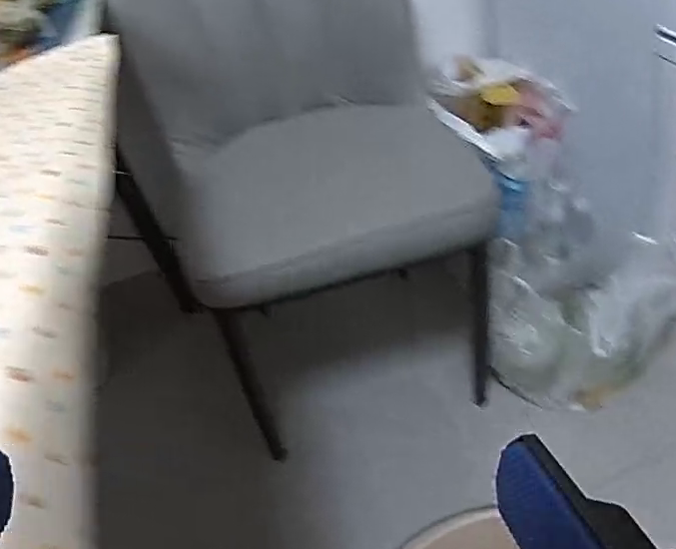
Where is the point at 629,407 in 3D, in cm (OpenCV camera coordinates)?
(52.2, 23.2, 98.5)

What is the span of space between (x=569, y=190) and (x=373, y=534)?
0.724m

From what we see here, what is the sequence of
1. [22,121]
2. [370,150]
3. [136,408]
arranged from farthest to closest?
[136,408]
[370,150]
[22,121]

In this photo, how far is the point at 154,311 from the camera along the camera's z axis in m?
1.374

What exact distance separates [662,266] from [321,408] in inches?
25.22

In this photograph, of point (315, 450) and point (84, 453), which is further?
point (315, 450)

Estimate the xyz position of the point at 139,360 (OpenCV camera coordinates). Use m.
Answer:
(-0.423, 0.187, 1.261)

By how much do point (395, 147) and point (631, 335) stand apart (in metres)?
0.472

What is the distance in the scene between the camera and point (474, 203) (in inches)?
30.62

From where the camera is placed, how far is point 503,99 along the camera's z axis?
1130mm

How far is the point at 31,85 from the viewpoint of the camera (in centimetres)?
53.1

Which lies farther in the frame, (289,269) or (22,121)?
(289,269)

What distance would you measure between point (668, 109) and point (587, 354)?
0.401 meters

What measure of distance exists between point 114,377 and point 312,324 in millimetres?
436

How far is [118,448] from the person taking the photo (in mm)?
1095

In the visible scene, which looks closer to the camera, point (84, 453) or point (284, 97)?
point (84, 453)

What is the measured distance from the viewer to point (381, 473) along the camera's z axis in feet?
3.230

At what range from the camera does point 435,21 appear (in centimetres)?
119.2

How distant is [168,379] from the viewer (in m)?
1.211

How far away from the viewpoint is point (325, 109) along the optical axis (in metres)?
1.050

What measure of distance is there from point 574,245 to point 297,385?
590 millimetres

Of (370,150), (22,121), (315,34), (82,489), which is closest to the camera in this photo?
(82,489)

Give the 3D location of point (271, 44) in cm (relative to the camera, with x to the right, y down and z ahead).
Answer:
(-10.6, -38.9, 98.4)
